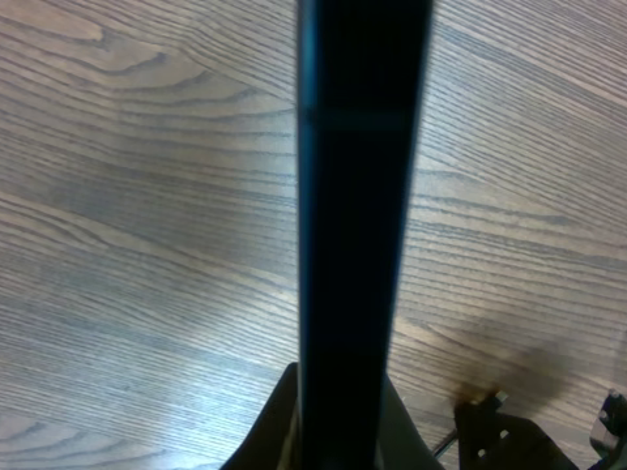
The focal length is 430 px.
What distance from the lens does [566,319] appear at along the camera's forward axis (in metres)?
0.356

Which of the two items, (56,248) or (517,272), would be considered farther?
(517,272)

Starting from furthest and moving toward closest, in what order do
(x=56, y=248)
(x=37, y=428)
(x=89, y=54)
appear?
(x=37, y=428)
(x=56, y=248)
(x=89, y=54)

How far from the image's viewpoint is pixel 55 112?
0.911ft

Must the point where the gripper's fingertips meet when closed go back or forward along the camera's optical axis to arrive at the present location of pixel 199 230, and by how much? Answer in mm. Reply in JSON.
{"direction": "forward", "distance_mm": 209}

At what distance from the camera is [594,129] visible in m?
0.324

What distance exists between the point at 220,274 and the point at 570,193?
280 millimetres

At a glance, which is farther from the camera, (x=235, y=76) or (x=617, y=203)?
(x=617, y=203)

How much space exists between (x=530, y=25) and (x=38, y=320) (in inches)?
16.26

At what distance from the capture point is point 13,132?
0.909 feet

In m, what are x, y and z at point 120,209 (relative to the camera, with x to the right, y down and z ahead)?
(-0.134, -0.018, 0.295)

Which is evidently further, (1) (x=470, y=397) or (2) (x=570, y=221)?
(1) (x=470, y=397)

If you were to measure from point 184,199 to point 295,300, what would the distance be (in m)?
0.111

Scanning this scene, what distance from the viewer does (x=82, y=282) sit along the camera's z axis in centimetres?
30.3

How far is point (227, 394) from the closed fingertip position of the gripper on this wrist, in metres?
0.265

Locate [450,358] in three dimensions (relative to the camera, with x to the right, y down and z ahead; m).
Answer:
(0.114, 0.103, 0.351)

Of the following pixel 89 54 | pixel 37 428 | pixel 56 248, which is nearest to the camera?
pixel 89 54

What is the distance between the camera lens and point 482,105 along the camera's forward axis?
0.310 metres

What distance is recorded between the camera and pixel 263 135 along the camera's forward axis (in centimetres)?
29.6

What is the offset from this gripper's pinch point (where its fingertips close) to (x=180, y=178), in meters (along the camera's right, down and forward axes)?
(-0.092, -0.073, 0.201)

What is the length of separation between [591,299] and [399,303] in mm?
170

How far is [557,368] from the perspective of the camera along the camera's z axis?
36.6 cm

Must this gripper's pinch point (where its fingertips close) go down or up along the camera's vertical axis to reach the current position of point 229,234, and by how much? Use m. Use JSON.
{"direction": "up", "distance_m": 0.034}

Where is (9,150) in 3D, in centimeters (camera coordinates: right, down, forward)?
(-20.0, -5.5, 27.9)

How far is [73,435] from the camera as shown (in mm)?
327

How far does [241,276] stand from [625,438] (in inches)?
10.83

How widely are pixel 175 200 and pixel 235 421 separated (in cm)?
18.2
